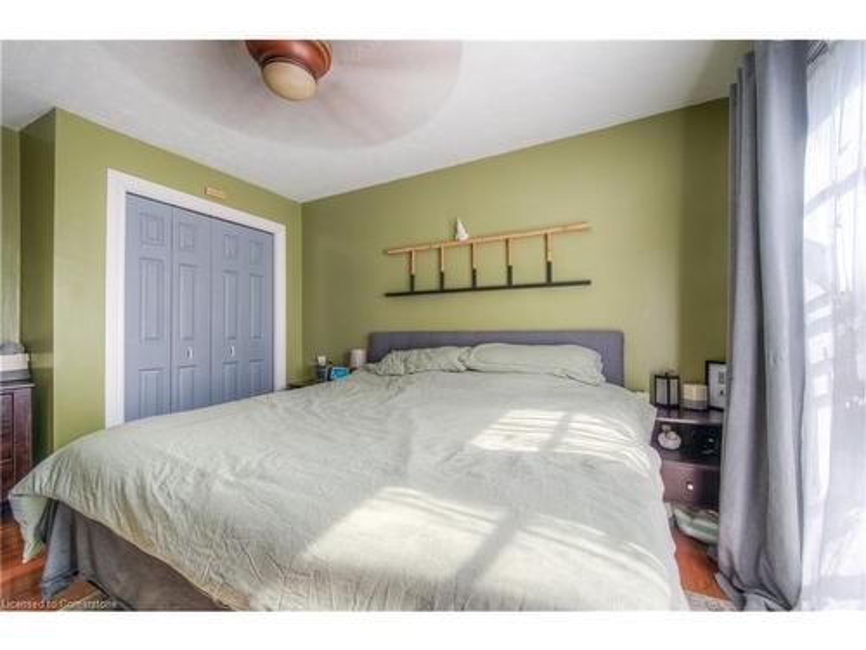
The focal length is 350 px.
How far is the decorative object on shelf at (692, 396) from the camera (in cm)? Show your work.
Endpoints: (694, 383), (694, 410)
Actual size ≈ 15.3 cm
Size in pixels = 410 − 383 = 27 px
Depth = focal length × actual size ÷ size in pixels = 350 × 15.3 ÷ 27 = 198.3 cm
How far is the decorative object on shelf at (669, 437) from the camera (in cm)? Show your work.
Endpoints: (668, 425), (668, 450)
Actual size ≈ 13.6 cm
Size in pixels = 450 − 425 = 25 px
Depth = focal length × actual size ÷ size in pixels = 350 × 13.6 ÷ 25 = 190.4 cm
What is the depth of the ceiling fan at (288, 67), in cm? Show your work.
Endpoints: (246, 50), (331, 50)
Actual size ≈ 29.7 cm
Size in pixels = 331 − 246 = 85 px
Depth = focal length × actual size ÷ size in pixels = 350 × 29.7 ÷ 85 = 122.3 cm
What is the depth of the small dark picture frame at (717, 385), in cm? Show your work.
Endpoints: (716, 360), (716, 409)
Actual size ≈ 27.4 cm
Size in pixels = 409 − 360 = 49 px
Depth = focal length × actual size ÷ size in pixels = 350 × 27.4 ÷ 49 = 195.7 cm
